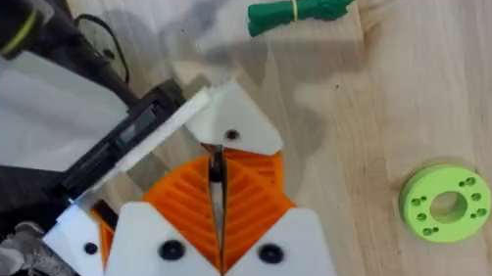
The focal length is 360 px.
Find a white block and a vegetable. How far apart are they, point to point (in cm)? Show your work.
White block: pixel (231, 126), depth ≈ 22.0 cm
Vegetable: pixel (300, 7), depth ≈ 34.0 cm
Gap across the image ≈ 14.3 cm
Depth gap = 34.0 - 22.0 = 12.0 cm
Distance = √(gap across the image² + depth gap²) = √(14.3² + 12.0²) = 18.7 cm
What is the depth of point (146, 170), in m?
0.427
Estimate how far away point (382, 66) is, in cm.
37.1
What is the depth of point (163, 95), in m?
0.206
